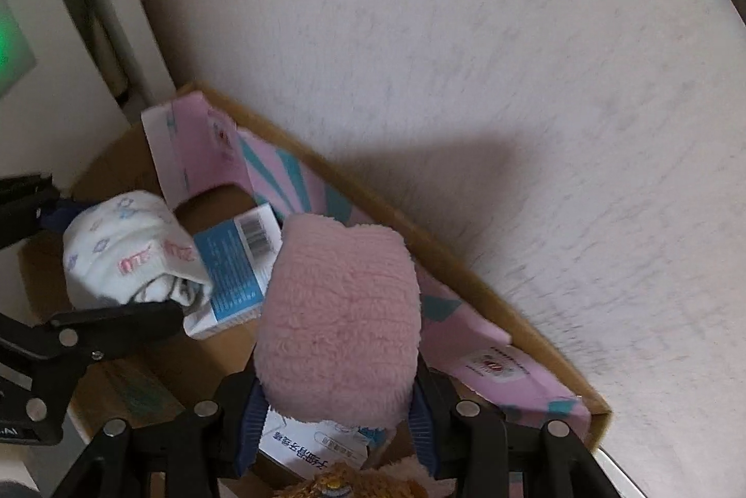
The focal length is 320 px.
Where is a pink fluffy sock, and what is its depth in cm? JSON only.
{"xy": [339, 313], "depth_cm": 10.2}
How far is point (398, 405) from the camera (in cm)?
9.9
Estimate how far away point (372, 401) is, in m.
0.099
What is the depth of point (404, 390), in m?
0.099
